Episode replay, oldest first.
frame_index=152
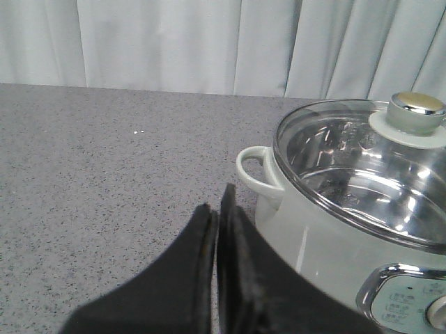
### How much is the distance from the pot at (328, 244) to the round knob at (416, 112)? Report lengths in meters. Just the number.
0.133

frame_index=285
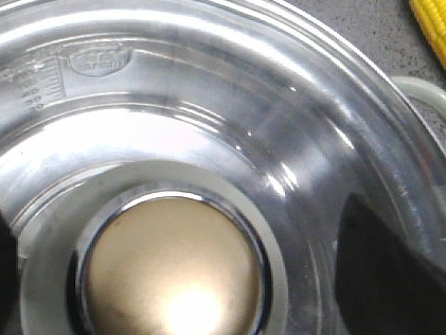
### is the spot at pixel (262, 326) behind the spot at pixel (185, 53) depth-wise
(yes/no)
No.

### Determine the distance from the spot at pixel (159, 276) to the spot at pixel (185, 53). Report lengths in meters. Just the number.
0.124

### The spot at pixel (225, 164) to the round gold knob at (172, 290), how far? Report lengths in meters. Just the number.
0.151

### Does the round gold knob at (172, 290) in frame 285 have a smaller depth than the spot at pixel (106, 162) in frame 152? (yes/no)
Yes.

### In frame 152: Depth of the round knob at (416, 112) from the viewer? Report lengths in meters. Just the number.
0.289

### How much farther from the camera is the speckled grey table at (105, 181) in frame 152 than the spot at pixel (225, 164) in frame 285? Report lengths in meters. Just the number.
0.227

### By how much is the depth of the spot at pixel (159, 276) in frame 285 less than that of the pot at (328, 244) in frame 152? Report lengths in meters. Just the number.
0.163

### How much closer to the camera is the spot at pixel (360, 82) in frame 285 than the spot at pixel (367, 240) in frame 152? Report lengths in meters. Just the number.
0.048

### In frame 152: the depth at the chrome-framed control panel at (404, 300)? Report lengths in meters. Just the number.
0.257

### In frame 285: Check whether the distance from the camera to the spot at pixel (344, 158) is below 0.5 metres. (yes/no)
Yes.

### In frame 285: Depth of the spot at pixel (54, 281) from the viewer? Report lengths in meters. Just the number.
0.126

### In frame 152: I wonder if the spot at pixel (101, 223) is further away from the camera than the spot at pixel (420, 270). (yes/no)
Yes.

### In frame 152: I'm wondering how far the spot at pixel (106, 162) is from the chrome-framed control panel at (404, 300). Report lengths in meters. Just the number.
0.424

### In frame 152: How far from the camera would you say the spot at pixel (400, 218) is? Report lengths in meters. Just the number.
0.400

